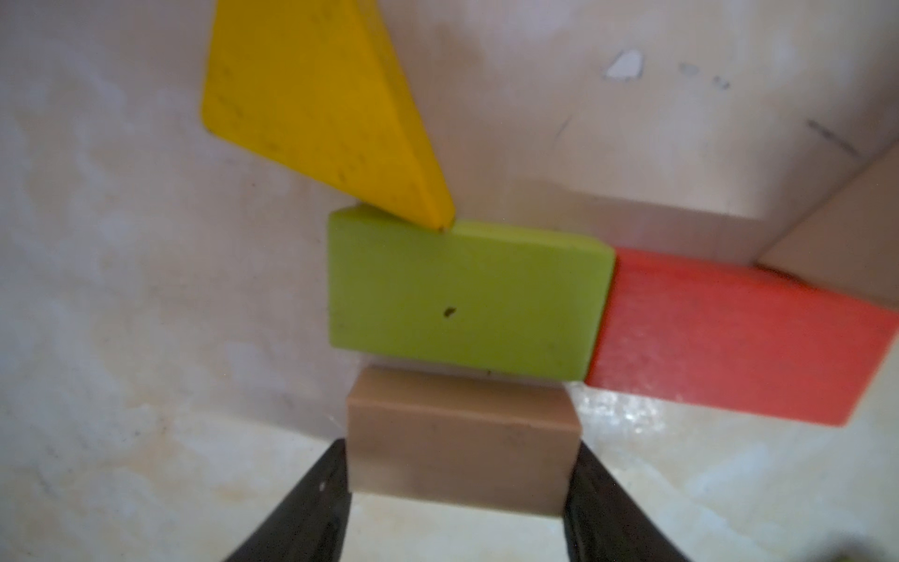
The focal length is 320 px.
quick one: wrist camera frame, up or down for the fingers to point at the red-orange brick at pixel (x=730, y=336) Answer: Up.
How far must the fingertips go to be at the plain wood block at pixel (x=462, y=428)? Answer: About 2.2 cm.
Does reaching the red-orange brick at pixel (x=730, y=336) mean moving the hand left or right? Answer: Right.
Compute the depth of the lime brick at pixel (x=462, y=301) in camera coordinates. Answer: About 6.8 cm.
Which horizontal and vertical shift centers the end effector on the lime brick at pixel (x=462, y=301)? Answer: Right by 0.2 cm, then up by 5.3 cm.
